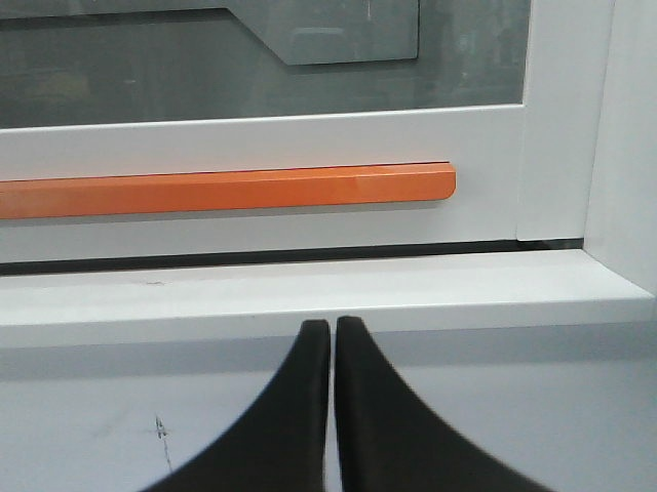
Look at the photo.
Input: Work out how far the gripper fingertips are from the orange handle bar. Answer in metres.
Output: About 0.278 m.
